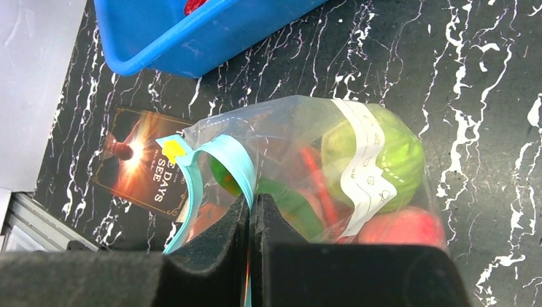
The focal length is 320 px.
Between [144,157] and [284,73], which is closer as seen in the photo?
[284,73]

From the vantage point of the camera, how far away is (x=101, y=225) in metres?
0.536

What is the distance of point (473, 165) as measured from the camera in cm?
31.1

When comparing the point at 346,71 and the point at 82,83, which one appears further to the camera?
the point at 82,83

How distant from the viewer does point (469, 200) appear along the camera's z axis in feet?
1.011

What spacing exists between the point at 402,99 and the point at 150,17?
37.2 cm

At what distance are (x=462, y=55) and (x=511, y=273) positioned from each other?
8.56 inches

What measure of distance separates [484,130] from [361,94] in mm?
129

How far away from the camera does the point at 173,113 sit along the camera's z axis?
0.495 m

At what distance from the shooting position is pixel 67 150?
60.5 centimetres

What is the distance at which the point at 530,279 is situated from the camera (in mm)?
279

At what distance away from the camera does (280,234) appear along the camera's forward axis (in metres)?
0.093

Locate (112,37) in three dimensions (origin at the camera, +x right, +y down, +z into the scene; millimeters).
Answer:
(-195, -143, 391)

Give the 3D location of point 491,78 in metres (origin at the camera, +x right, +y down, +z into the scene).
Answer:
(0.219, -0.074, 0.314)

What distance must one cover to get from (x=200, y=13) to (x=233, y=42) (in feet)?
0.273

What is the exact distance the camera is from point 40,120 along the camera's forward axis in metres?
0.646

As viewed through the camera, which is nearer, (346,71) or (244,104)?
(346,71)

